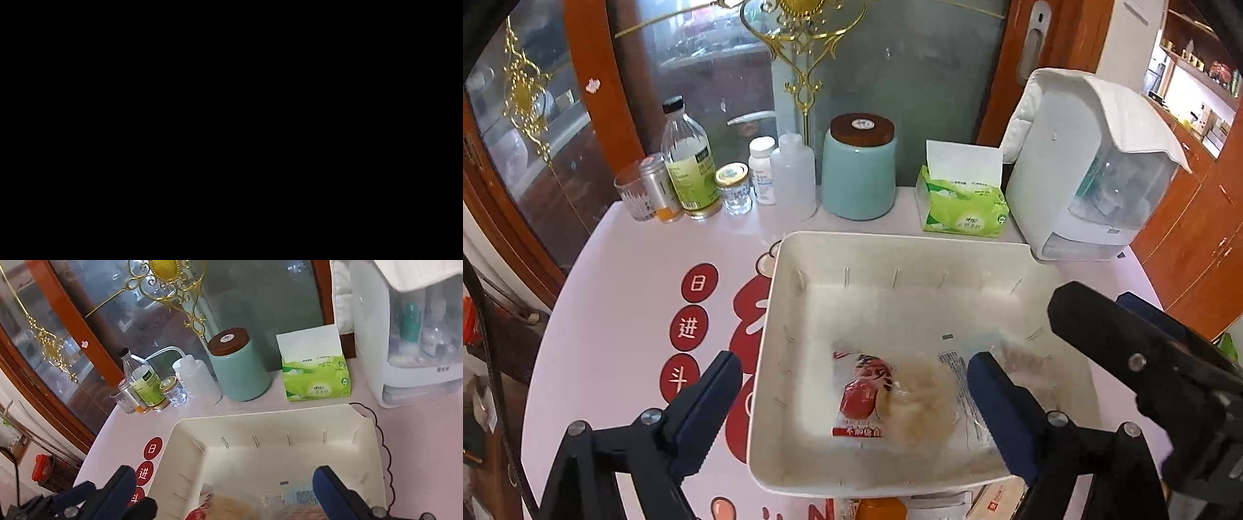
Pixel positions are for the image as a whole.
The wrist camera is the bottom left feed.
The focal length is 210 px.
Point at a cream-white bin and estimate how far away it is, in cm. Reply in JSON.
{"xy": [375, 454], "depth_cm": 20.0}
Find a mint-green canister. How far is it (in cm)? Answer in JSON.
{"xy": [241, 372], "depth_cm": 40.9}
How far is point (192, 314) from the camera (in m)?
0.454
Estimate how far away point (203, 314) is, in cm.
45.3
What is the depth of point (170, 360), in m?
0.546
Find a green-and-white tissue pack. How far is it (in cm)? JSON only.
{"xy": [316, 379], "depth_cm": 35.2}
